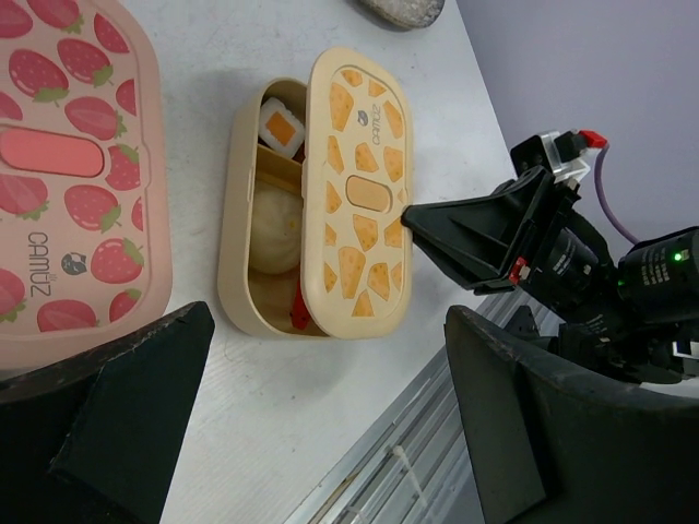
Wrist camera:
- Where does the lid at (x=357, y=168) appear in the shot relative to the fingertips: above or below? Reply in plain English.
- In the shot, the lid at (x=357, y=168) is above the fingertips.
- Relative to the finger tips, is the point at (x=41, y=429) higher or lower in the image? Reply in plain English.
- In the image, the point at (x=41, y=429) appears lower than the finger tips.
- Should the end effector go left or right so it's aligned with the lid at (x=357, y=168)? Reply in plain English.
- I'm going with right.
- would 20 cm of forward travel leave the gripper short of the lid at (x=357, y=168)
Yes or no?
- No.
